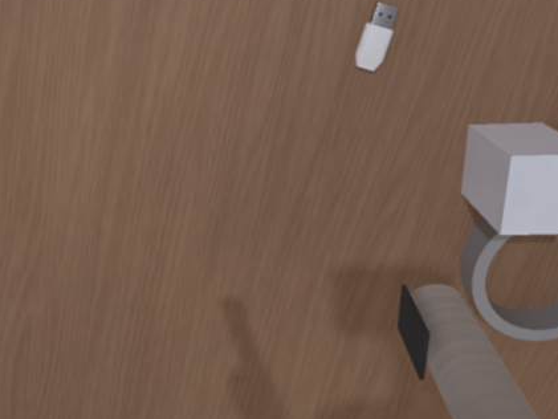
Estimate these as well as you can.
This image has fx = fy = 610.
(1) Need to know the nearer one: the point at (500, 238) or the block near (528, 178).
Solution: the block near (528, 178)
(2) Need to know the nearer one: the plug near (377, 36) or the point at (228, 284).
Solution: the plug near (377, 36)
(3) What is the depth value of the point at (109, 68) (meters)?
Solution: Depth: 0.345 meters.
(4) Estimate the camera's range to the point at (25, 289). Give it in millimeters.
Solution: Its depth is about 398 millimeters.
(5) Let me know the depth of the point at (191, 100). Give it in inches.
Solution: The camera is 14.0 inches from the point at (191, 100).
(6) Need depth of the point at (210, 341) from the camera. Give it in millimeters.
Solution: Maybe 420 millimeters.
